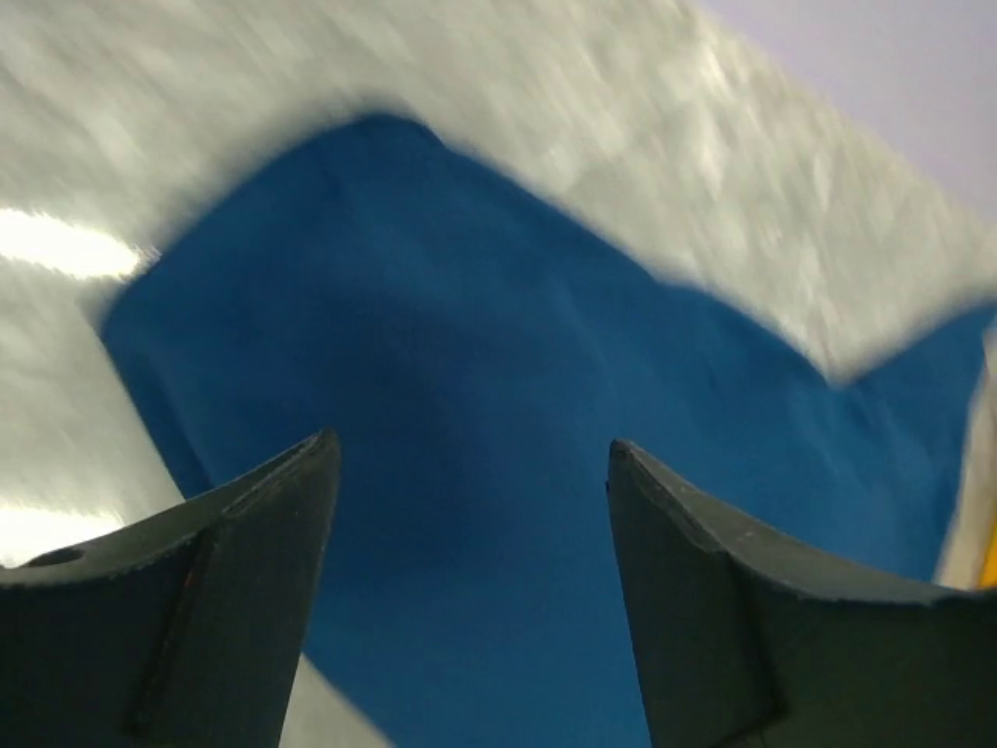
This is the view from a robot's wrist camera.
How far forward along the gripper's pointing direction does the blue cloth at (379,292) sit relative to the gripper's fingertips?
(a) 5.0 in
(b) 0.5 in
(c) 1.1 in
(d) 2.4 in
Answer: (a) 5.0 in
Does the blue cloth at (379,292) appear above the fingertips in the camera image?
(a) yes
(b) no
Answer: (a) yes
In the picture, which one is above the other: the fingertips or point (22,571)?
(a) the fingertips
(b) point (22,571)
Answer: (a) the fingertips
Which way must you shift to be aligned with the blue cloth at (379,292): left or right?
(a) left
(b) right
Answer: (a) left
